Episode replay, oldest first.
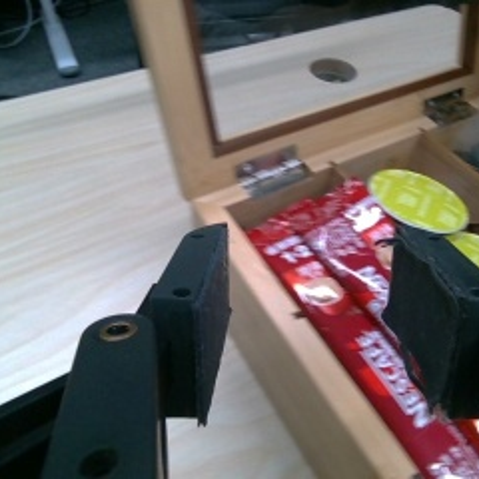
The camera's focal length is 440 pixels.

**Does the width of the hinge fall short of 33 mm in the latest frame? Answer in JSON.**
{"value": true}

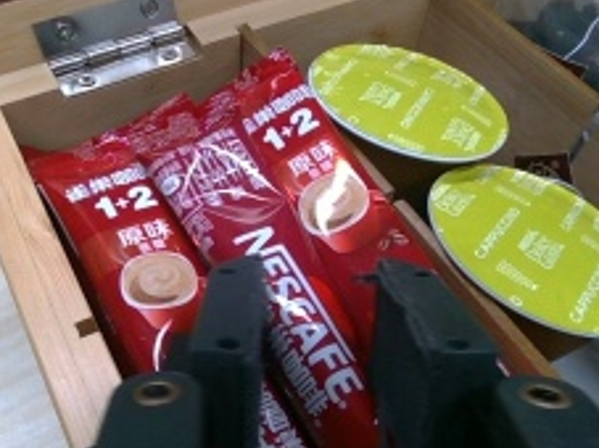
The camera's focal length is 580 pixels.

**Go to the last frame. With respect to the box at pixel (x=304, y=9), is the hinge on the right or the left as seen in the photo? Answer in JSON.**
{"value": "left"}

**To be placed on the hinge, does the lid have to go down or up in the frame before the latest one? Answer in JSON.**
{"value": "down"}

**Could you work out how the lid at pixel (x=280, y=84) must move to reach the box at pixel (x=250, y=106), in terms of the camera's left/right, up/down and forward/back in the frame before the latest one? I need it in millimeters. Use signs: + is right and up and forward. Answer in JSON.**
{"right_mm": -16, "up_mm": -16, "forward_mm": -12}

